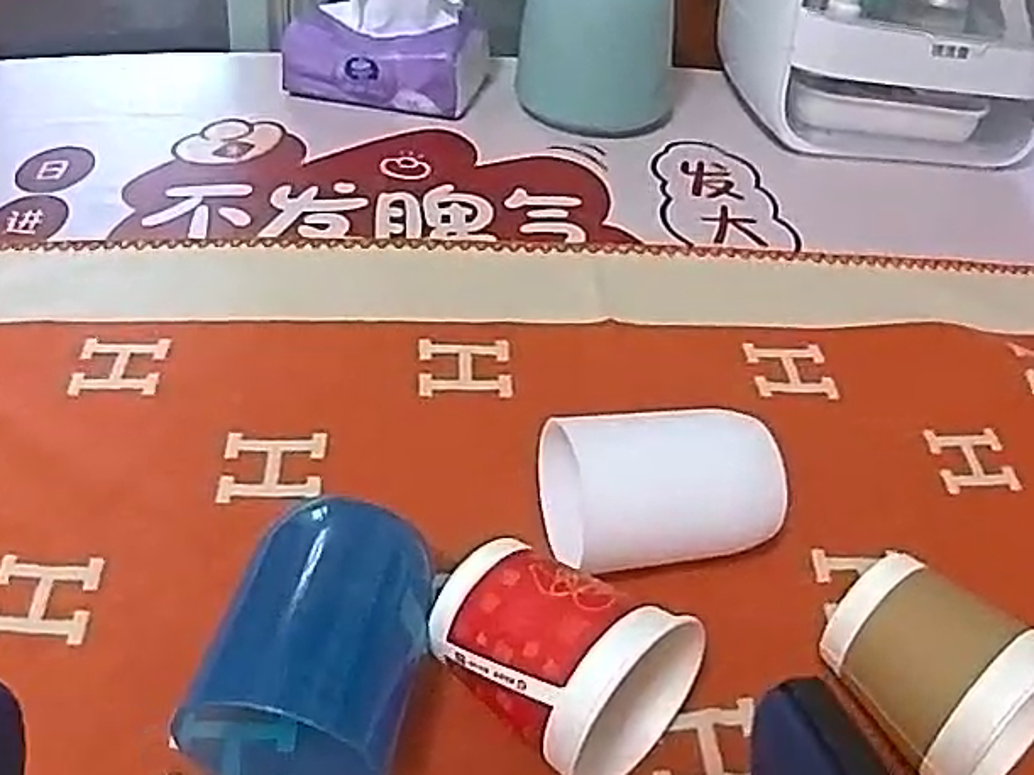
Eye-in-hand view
- What's the camera depth reading for the red printed paper cup at <583, 667>? Report lengths in centimeters. Round it.
= 33
- teleop here, will the red printed paper cup at <583, 667> fit between the pads at 10 cm open? Answer yes or no.
= Yes.
- Measure the width of the plain white cup at <638, 491> from the image. Report lengths in centimeters. Round it.
= 6
- How long does the plain white cup at <638, 491> measure from end to end? Report lengths in centimeters. Round it.
= 11
- Could you check which is nearer to the camera, the plain white cup at <638, 491> or the purple tissue box at <432, 71>?
= plain white cup
- The blue plastic cup at <291, 713> — depth? Report lengths in centimeters. Round it.
= 31
- how far is the red printed paper cup at <583, 667> from the plain white cup at <638, 491> in real life
Report lengths in centimeters. Round it.
= 10
